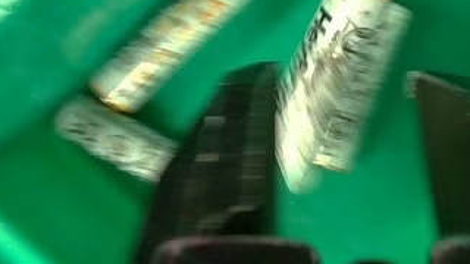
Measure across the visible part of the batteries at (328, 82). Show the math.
Real size: about 2.6 cm
Edges: (288, 67), (375, 101)
Size in pixels = sqrt((375 - 288)^2 + (101 - 67)^2) = 93 px
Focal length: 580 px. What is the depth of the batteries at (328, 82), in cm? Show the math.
Distance = focal length * real size / size in pixels = 580 * 2.6 / 93 = 16.2 cm
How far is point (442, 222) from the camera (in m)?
0.09
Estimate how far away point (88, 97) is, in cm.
15.5
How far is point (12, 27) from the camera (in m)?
0.10
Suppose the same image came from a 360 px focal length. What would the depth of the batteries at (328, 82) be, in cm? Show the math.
Distance = focal length * real size / size in pixels = 360 * 2.6 / 93 = 10.1 cm
